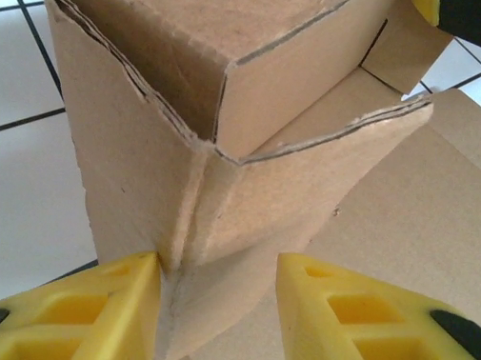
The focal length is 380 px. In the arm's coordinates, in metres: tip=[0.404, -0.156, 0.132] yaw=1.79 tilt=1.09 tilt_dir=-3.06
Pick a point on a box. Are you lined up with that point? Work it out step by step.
Box: at (207, 157)
Going straight down, the gripper lands at: (218, 270)
Error right in the image ≈ -0.013 m
Error up in the image ≈ 0.007 m
Image right, in the arm's axes = (cos(yaw), sin(yaw)) = (cos(1.79), sin(1.79)) = (-0.217, 0.976)
Image up, in the arm's axes = (-sin(yaw), cos(yaw)) = (-0.976, -0.217)
Move = error right * image right + error up * image up = -0.013 * (-0.217, 0.976) + 0.007 * (-0.976, -0.217) = (-0.004, -0.014) m
Goal = tip + move = (0.404, -0.156) + (-0.004, -0.014) = (0.400, -0.170) m
Length of the move = sqrt((-0.004)^2 + (-0.014)^2) = 0.015 m
Lined up (within 0.02 m)? 0.015 < 0.02, so yes
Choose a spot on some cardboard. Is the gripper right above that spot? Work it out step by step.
Cardboard: at (427, 226)
Going straight down, the gripper lands at: (218, 270)
Error right in the image ≈ 0.186 m
Error up in the image ≈ 0.072 m
Image right, in the arm's axes = (cos(yaw), sin(yaw)) = (cos(1.79), sin(1.79)) = (-0.217, 0.976)
Image up, in the arm's axes = (-sin(yaw), cos(yaw)) = (-0.976, -0.217)
Move = error right * image right + error up * image up = 0.186 * (-0.217, 0.976) + 0.072 * (-0.976, -0.217) = (-0.111, 0.166) m
Goal = tip + move = (0.404, -0.156) + (-0.111, 0.166) = (0.293, 0.010) m
Length of the move = sqrt((-0.111)^2 + 0.166^2) = 0.200 m
Lined up (within 0.02 m)? 0.200 >= 0.02, so no
